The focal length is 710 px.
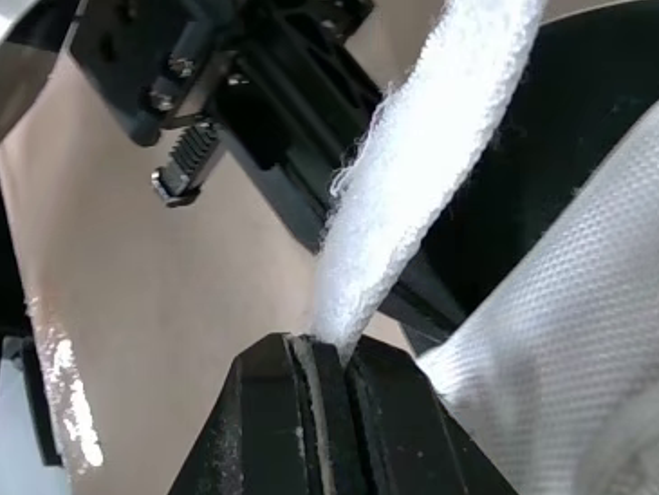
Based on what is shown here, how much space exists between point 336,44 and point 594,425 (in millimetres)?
92

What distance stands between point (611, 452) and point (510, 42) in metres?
0.059

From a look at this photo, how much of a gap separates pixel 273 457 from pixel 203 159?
133 millimetres

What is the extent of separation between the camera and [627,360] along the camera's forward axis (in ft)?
0.338

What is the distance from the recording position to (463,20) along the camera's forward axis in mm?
73

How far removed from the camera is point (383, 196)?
0.268 ft

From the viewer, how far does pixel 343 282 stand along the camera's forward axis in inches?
3.29

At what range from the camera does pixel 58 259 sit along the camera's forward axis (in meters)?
0.332

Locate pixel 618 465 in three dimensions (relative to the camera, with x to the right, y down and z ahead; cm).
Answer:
(3.8, 2.9, 9.6)

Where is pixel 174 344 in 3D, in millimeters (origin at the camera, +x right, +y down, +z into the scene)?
(-62, 38, 273)

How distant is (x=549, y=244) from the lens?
0.120 m

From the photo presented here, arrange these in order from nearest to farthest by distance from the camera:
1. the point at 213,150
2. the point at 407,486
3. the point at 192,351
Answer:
the point at 407,486, the point at 213,150, the point at 192,351

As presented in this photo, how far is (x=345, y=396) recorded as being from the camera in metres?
0.073

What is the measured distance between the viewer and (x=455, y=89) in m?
0.074

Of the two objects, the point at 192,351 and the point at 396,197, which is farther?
the point at 192,351

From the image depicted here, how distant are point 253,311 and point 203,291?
0.029 metres

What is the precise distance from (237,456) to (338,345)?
23 mm

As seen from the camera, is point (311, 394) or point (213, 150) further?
point (213, 150)

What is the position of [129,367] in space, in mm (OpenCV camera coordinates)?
(-85, 51, 290)

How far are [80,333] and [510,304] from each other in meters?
0.245

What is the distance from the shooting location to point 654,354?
10.0 cm

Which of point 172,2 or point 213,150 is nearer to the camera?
point 172,2

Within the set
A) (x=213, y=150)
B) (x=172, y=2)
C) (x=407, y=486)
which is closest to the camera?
(x=407, y=486)
